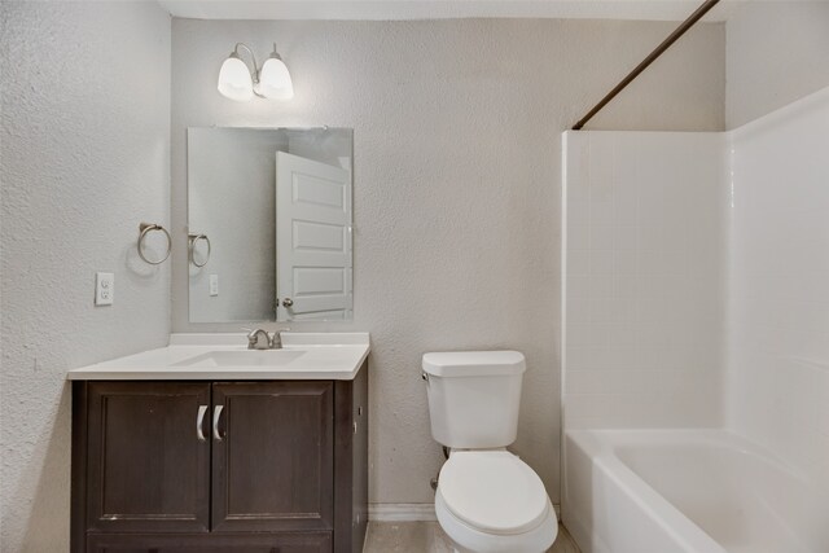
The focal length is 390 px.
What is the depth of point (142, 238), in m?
1.602
